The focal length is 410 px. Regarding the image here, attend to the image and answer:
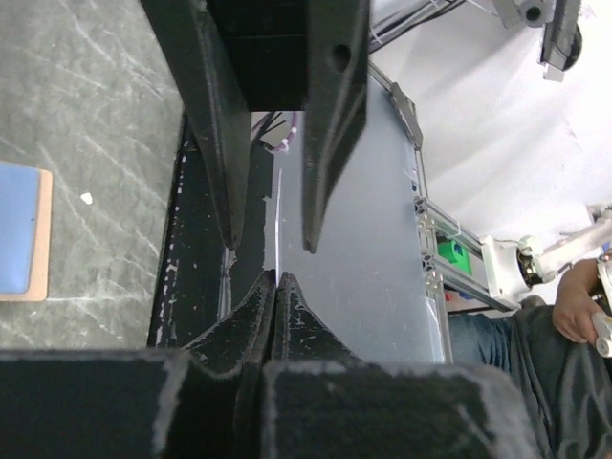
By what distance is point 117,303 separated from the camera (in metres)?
0.335

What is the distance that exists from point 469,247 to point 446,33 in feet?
1.687

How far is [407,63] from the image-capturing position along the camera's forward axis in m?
1.080

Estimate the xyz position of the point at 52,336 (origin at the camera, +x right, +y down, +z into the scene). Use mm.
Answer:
(-184, 77, 293)

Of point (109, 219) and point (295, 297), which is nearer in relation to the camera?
point (295, 297)

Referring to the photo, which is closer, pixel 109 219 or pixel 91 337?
pixel 91 337

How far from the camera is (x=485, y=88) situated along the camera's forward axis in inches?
47.28

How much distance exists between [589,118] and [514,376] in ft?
3.162

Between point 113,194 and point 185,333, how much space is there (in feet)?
0.459

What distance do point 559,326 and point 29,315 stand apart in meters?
0.986

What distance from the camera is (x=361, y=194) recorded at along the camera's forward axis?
2.253 ft

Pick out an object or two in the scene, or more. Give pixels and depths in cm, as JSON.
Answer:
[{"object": "table", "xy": [36, 86], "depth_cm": 33.9}]

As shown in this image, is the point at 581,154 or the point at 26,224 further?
the point at 581,154

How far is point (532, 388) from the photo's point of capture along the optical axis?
3.071ft

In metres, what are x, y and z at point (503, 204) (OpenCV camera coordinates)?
(0.926, -0.118, 1.949)

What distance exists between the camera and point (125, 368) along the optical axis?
0.033 metres

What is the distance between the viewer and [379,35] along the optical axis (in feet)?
2.430

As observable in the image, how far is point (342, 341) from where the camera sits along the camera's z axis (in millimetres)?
536
